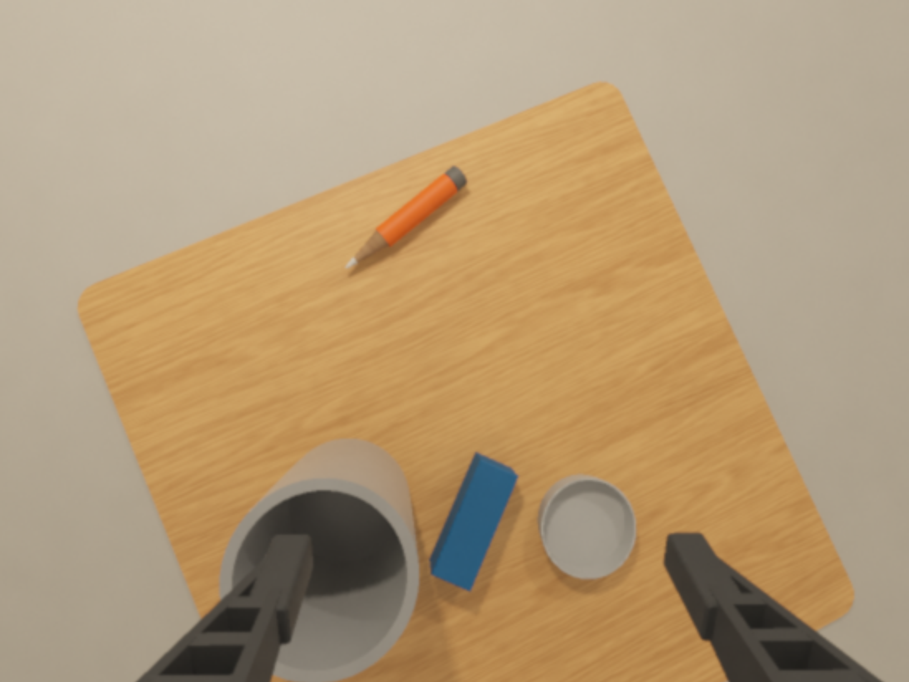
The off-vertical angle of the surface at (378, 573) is 1 deg.
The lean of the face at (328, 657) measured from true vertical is 1 deg.
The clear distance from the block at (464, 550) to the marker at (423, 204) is 134 mm.
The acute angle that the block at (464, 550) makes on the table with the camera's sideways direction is 66 deg.
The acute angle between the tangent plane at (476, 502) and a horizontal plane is 0 deg.
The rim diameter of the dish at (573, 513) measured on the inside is 54 mm.
